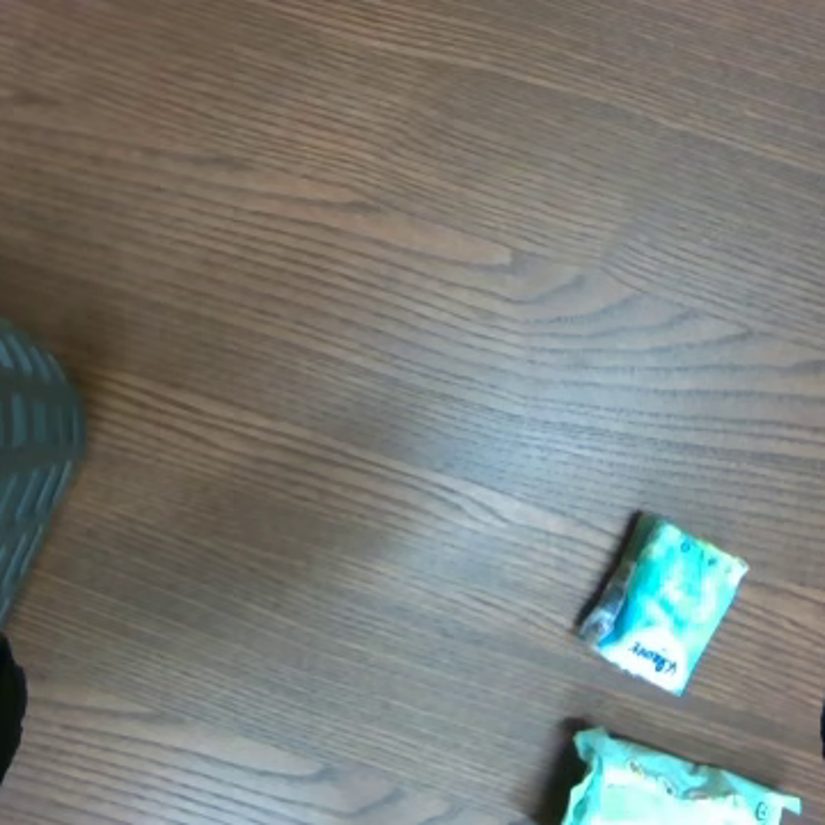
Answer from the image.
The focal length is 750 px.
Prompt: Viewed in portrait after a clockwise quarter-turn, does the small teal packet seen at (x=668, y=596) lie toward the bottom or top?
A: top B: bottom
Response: B

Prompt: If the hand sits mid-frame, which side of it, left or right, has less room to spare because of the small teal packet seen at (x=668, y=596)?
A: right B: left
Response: A

